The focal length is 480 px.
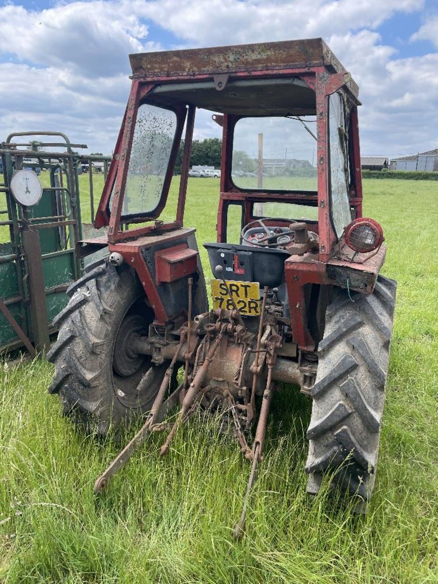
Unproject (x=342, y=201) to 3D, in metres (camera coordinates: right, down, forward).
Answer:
(0.80, -0.59, 3.13)

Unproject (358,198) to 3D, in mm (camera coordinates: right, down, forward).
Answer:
(1128, -759, 3908)

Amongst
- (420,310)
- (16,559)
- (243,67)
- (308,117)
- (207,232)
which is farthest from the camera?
(207,232)

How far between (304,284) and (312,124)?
1651 mm

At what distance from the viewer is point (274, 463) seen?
2.76m

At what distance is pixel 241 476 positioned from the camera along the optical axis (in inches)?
103

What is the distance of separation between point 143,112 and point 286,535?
8.88 feet

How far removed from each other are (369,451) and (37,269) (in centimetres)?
368

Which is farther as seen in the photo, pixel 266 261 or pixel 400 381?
pixel 400 381

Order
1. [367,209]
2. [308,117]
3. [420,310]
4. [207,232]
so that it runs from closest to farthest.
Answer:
[308,117] → [420,310] → [207,232] → [367,209]

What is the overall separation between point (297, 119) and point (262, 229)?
930 mm

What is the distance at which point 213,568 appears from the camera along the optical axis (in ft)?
7.09

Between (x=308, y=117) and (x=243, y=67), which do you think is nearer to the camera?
(x=243, y=67)

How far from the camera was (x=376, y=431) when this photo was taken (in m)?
2.28

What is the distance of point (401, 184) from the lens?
44812mm

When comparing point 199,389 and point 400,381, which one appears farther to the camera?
point 400,381

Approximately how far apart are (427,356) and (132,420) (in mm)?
2968

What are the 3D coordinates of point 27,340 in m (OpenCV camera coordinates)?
(-1.85, 0.47, 4.66)

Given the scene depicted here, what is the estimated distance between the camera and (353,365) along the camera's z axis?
2.34m

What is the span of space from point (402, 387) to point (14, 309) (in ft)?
12.2

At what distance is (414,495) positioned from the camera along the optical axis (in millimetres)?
2693

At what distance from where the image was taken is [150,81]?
9.43 ft

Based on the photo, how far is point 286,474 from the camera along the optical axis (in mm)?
2697
